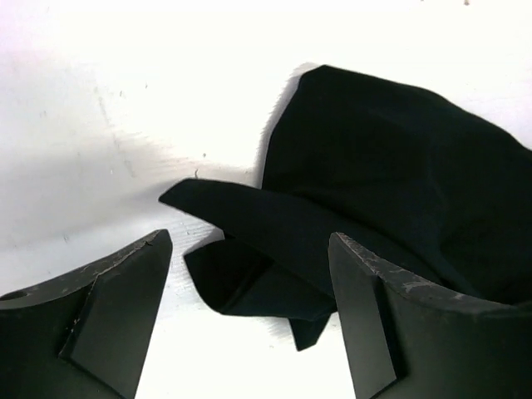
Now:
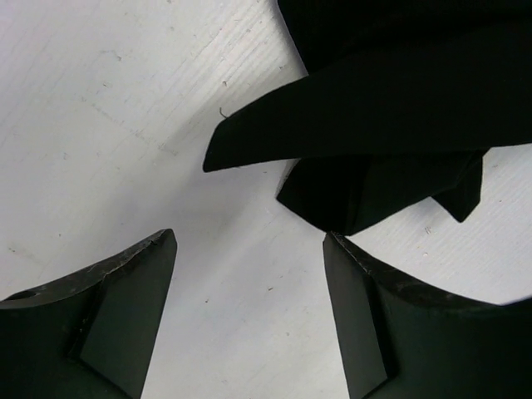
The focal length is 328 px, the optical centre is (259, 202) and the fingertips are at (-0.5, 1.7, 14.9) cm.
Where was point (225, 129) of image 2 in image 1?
[193, 184]
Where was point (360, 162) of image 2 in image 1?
[262, 264]
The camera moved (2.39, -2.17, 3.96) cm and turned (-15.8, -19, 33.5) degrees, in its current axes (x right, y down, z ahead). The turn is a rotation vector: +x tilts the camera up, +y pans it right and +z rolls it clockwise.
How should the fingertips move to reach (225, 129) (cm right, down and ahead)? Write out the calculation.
Same point in image 1: (193, 184)
Lens distortion: small
Corrected for the turn = (193, 184) rotated by (15.8, 19, -33.5) degrees = (271, 105)
Disparity in x = 271 − 225 = 46 px
Pixels from centre = 271 − 259 = 12 px
Depth = (focal length × move right − pixels from centre × move ahead) / disparity = (328 × 2.39 − 12 × 3.96) / 46 = (783.92 − 47.52) / 46 = 736.4 / 46 = 16.0 cm
Right of the camera = (x − centre x) × depth / focal length = (225 − 259) × 16.0 / 328 = -1.7 cm
Down from the camera = (y − centre y) × depth / focal length = (129 − 202) × 16.0 / 328 = -3.6 cm
Offset = (right, down, depth) − fingertips = (-1.7, -3.6, 16.0) − (-0.5, 1.7, 14.9) = (-1.2, -5.3, 1.1) cm
Is that point where the fingertips would close? no
